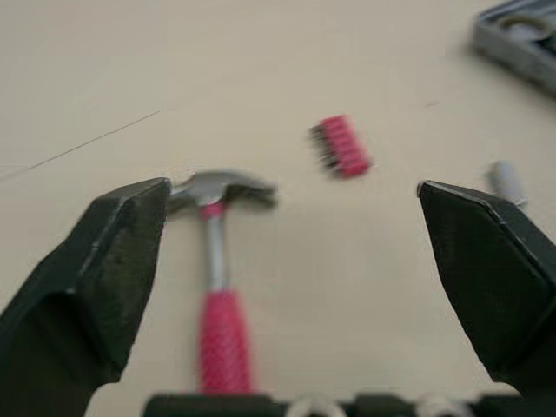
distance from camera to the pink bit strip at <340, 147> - 22.1 cm
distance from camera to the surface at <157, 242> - 8.9 cm
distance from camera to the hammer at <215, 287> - 17.0 cm
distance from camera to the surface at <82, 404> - 6.1 cm
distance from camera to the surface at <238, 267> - 18.1 cm
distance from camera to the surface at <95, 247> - 5.9 cm
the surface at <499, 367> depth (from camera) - 6.6 cm
